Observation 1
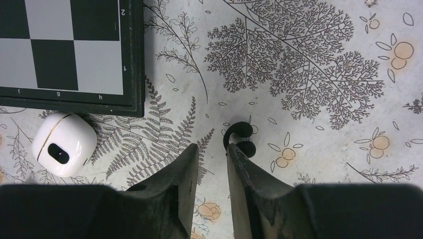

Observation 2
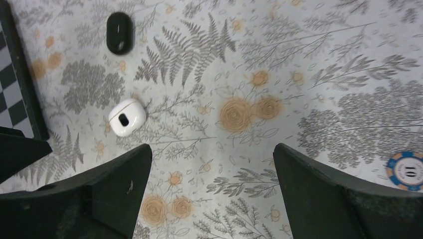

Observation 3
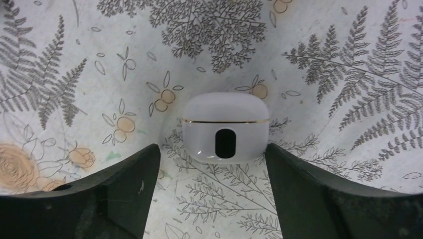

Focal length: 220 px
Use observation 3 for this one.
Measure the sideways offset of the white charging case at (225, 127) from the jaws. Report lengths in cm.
Taken left-right from the claw, the white charging case at (225, 127) is located 0.8 centimeters to the right.
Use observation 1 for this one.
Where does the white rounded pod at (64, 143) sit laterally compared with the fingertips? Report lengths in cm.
Laterally, the white rounded pod at (64, 143) lies away from the gripper tips by 11.5 centimeters to the left.
